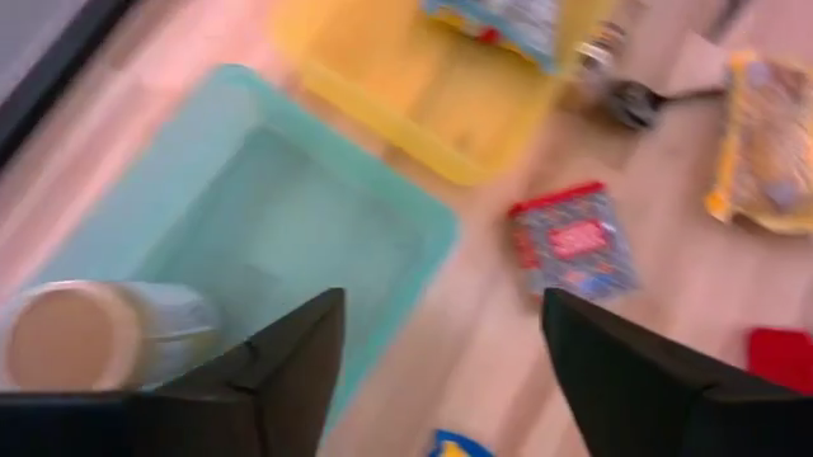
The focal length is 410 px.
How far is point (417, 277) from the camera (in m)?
0.31
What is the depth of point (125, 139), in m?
0.30
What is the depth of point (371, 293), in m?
0.30
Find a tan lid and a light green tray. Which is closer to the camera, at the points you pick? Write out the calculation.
Tan lid: at (71, 347), depth ≈ 18.1 cm
Light green tray: at (258, 213), depth ≈ 30.5 cm
Compare the depths: 18.1 < 30.5
Closer: tan lid
